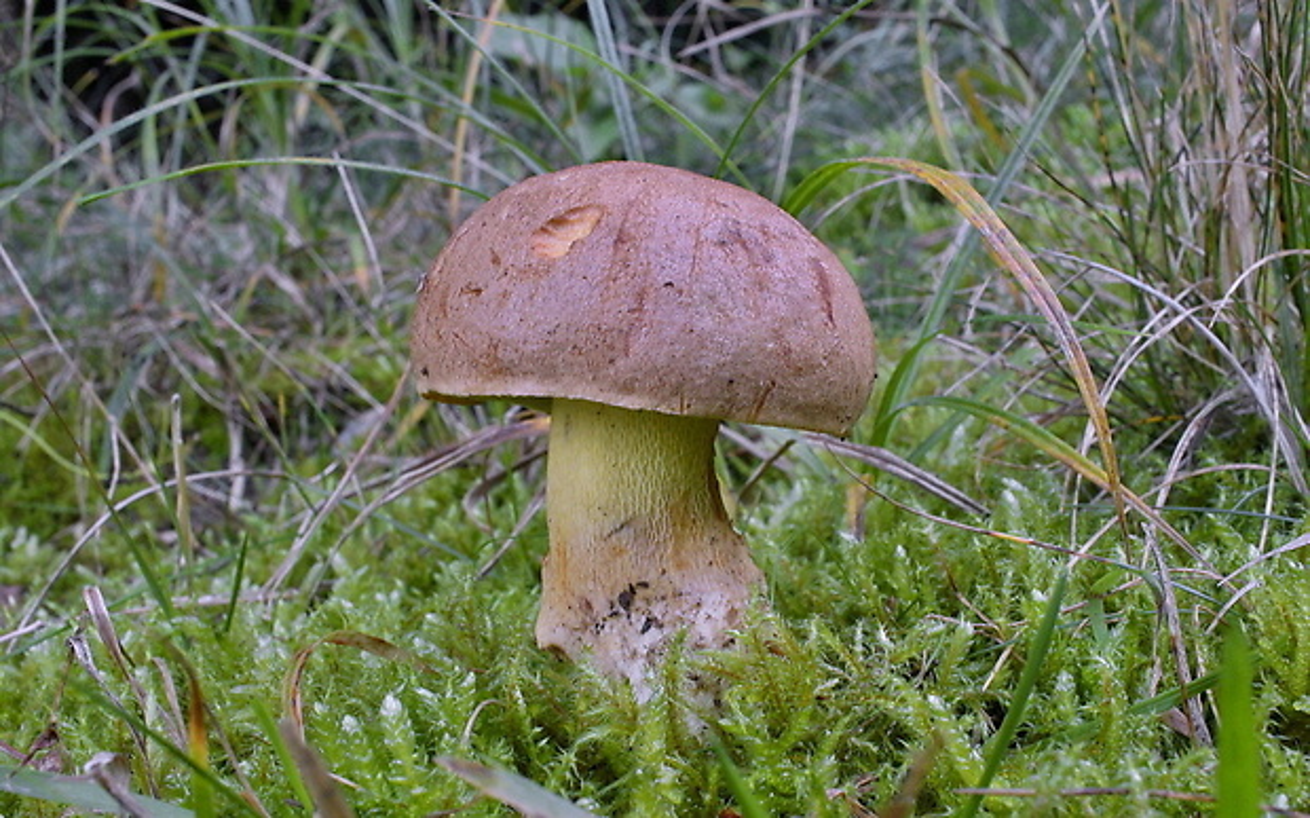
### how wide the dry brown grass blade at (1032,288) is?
4 mm.

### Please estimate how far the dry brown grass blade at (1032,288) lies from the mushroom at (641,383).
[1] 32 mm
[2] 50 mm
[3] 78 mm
3

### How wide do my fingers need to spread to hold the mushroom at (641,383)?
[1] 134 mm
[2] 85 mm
2

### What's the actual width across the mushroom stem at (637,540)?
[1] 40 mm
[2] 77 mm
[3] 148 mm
1

